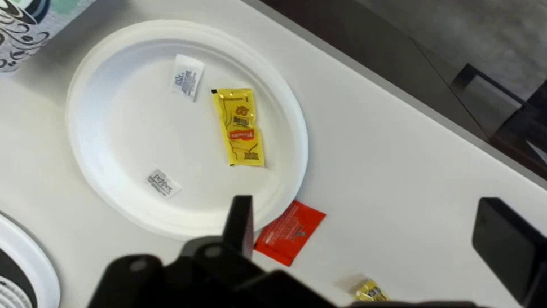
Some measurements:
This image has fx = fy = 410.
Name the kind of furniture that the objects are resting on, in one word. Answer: Table
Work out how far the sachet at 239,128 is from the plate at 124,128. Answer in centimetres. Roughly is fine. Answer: approx. 11 cm
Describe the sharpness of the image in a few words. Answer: Slightly soft and grainy
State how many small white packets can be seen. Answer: Two white packets
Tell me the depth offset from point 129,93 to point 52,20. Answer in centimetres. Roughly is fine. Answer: approx. -8 cm
